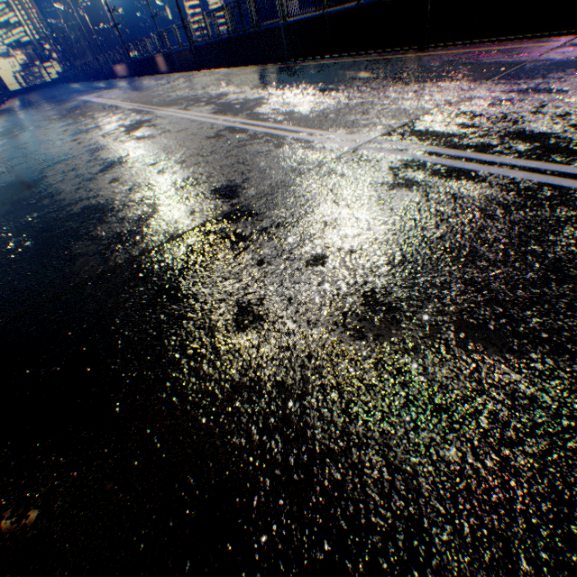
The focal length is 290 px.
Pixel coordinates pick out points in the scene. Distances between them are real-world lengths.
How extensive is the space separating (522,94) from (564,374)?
15.6 feet

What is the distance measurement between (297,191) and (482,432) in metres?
2.64

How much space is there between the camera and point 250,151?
14.7 feet

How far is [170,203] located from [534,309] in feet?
11.8

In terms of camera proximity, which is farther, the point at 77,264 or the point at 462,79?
the point at 462,79

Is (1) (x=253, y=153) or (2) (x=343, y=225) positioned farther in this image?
(1) (x=253, y=153)

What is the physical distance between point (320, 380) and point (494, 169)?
8.75 feet

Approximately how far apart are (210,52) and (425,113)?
19.2 m

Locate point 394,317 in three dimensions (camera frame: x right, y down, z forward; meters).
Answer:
(0.61, 0.17, 1.67)

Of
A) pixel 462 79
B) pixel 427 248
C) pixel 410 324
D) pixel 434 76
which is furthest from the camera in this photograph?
pixel 434 76

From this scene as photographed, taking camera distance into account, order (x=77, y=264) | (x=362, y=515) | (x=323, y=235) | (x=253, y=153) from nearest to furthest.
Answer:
(x=362, y=515) < (x=323, y=235) < (x=77, y=264) < (x=253, y=153)

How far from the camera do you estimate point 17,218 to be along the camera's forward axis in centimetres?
418

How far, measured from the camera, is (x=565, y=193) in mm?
2234

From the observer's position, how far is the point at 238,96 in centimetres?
870

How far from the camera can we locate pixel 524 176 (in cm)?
253

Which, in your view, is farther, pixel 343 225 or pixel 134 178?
pixel 134 178

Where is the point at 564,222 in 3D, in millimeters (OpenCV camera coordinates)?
(1913, -459, 1997)

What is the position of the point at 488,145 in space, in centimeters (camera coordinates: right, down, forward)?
(215, -154, 311)

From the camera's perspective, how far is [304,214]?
2.74 metres

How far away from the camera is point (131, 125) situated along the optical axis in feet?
27.6

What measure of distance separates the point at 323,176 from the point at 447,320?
2.31 metres

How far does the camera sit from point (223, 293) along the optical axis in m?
2.11

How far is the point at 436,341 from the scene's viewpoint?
4.95 feet
